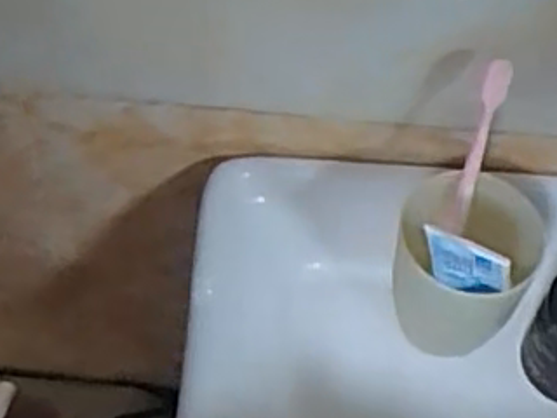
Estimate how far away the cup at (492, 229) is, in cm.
58.0
